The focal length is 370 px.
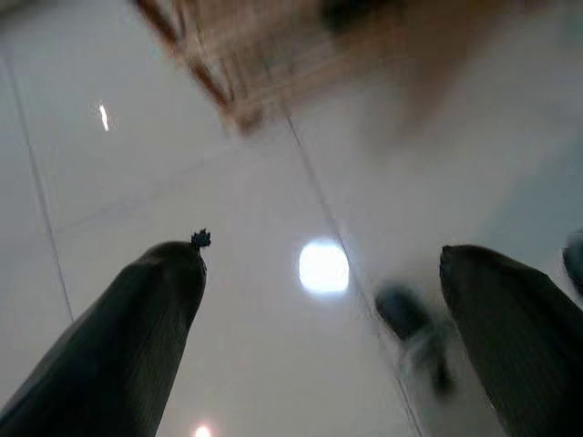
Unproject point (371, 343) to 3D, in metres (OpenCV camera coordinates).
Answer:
(0.138, 0.231, 0.672)

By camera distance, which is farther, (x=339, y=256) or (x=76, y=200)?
(x=76, y=200)

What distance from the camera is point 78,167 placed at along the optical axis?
875 millimetres

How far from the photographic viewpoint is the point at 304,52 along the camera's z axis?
0.79m

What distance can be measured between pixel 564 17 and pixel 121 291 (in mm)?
1174

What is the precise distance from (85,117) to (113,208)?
0.24m

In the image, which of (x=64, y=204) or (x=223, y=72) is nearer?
(x=223, y=72)

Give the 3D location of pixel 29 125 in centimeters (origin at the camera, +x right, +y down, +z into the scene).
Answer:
(-67.1, -23.3, 92.0)

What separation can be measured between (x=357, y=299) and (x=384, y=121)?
1.289 feet

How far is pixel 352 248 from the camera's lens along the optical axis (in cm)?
71.1

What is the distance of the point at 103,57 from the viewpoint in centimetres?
87.7

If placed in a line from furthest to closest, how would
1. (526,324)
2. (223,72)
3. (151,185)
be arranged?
(151,185), (223,72), (526,324)

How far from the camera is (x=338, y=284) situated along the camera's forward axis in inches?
27.55

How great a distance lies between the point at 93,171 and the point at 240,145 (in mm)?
376

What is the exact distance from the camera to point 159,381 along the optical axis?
0.08m

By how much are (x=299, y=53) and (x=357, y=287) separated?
1.655ft

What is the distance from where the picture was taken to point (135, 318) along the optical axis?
0.07 meters

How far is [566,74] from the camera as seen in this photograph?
2.869ft

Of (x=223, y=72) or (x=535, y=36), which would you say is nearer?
(x=223, y=72)

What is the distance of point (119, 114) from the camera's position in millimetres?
860

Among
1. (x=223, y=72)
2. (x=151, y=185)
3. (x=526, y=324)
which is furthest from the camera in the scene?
(x=151, y=185)

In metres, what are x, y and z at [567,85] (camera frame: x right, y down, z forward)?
(0.646, -0.315, 0.871)

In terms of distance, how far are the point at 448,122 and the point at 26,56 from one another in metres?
1.06
